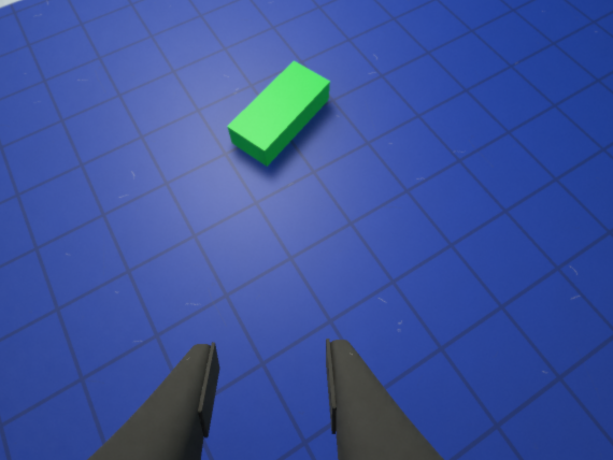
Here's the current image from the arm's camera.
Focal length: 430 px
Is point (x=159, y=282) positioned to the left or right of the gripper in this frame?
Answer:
left
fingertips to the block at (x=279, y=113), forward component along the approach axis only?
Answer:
24.6 cm
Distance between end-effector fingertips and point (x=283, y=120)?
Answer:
24.0 cm
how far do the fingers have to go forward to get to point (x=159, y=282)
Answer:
15.0 cm
